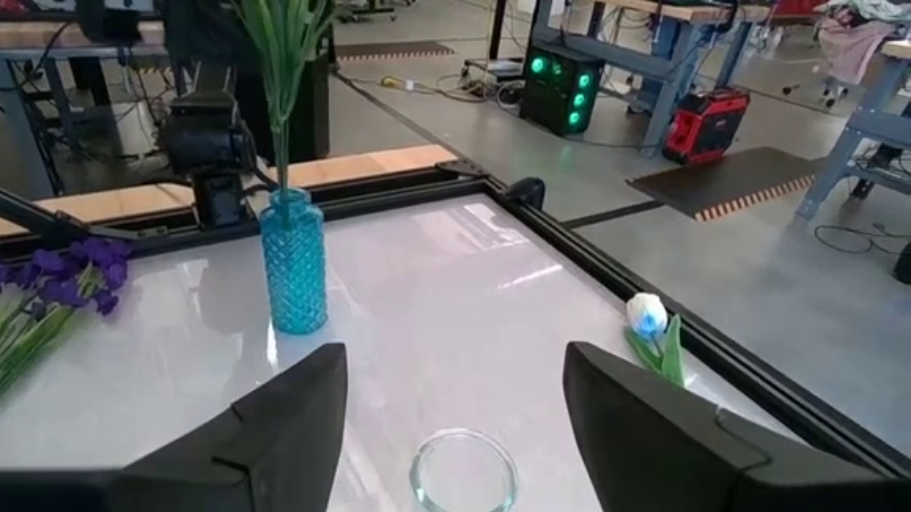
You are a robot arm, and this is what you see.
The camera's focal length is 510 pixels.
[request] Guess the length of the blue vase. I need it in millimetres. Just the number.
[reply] 135
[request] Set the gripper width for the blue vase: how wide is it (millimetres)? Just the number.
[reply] 53
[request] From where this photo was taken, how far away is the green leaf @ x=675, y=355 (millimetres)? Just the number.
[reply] 457
